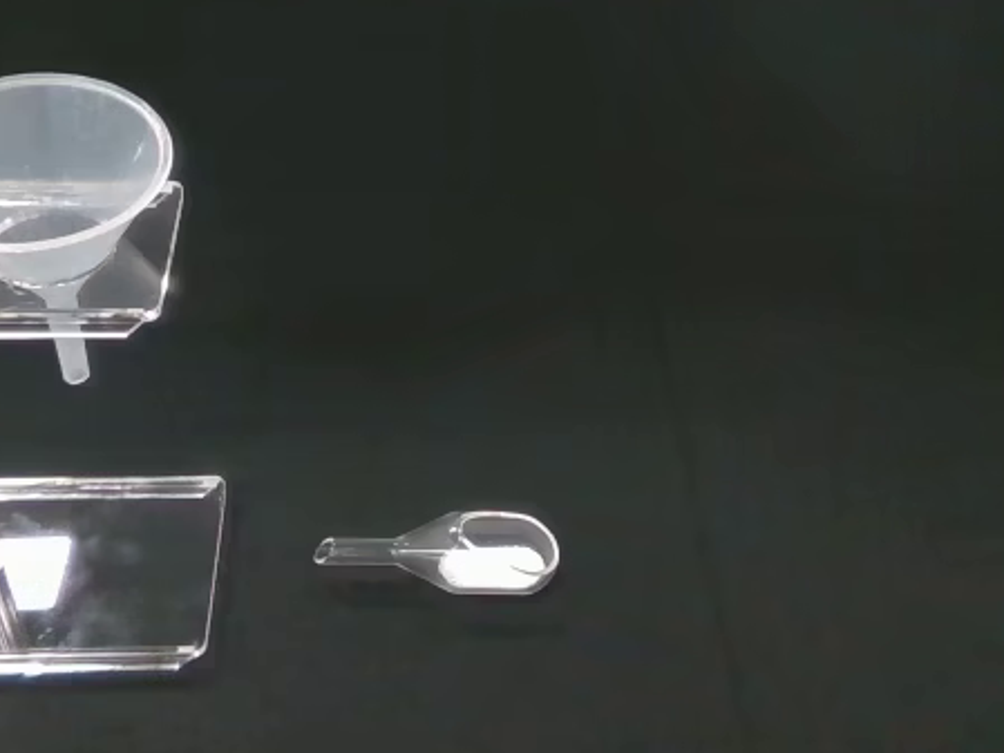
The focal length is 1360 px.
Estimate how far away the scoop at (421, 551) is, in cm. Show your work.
Real size ≈ 10.6 cm
Edge pixels: (316, 551), (557, 551)
Size in pixels = 557 − 316 = 241 px
Depth = focal length × real size / size in pixels = 1360 × 10.6 / 241 = 59.8 cm
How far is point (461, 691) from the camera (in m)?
0.557
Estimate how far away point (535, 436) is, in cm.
66.3
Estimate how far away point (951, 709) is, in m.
0.557
